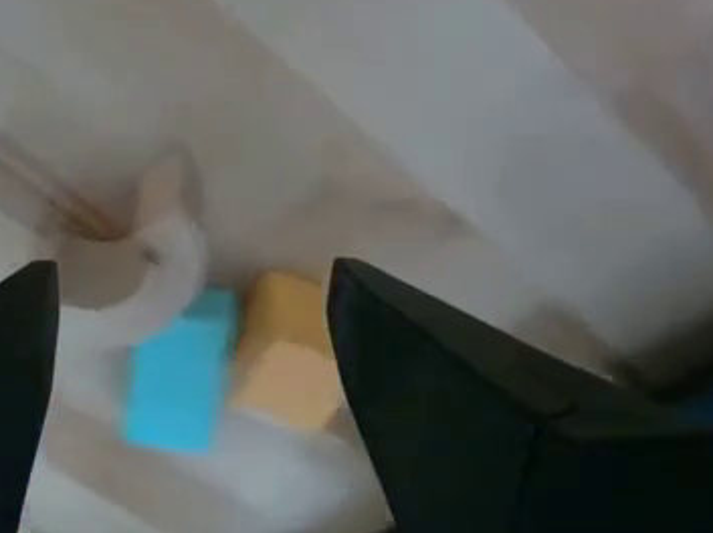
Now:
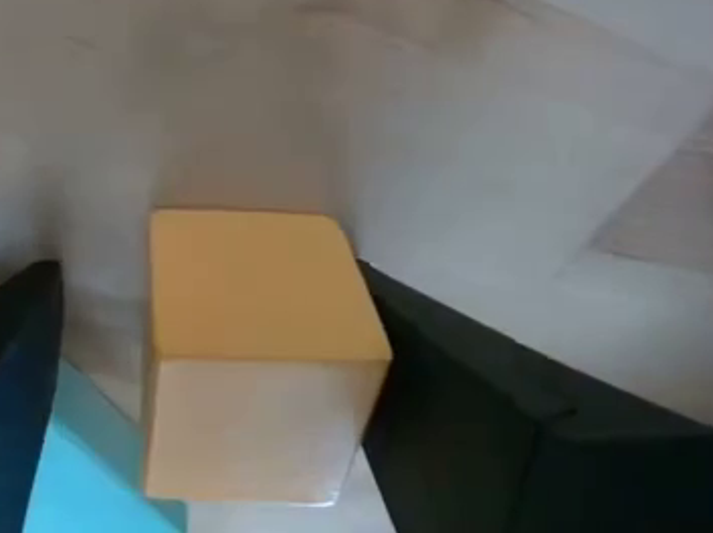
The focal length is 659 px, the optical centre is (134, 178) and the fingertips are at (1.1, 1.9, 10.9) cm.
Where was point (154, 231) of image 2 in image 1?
[270, 280]
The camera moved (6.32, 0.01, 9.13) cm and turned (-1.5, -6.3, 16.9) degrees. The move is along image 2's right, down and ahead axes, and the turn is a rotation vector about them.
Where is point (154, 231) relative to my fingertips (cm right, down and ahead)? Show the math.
Same point in image 1: (270, 280)
Lens distortion: small
With the camera's turn undone = (270, 280) rotated by (1.5, 6.3, -16.9) degrees = (368, 210)
Shift in x = 368 - 154 = 214 px
Pixels from centre = 368 - 134 = 234 px
Depth = (focal length × move right - pixels from centre × move ahead) / shift = (659 × 6.32 - 234 × 9.13) / 214 = (4164.88 - 2136.42) / 214 = 2028.46 / 214 = 9.5 cm
Right of the camera = (x - centre x) × depth / focal length = (154 - 134) × 9.5 / 659 = 0.3 cm
Down from the camera = (y - centre y) × depth / focal length = (231 - 178) × 9.5 / 659 = 0.8 cm
Offset = (right, down, depth) - fingertips = (0.3, 0.8, 9.5) - (1.1, 1.9, 10.9) = (-0.8, -1.1, -1.4) cm
Would closing now pinch that exact spot? maybe
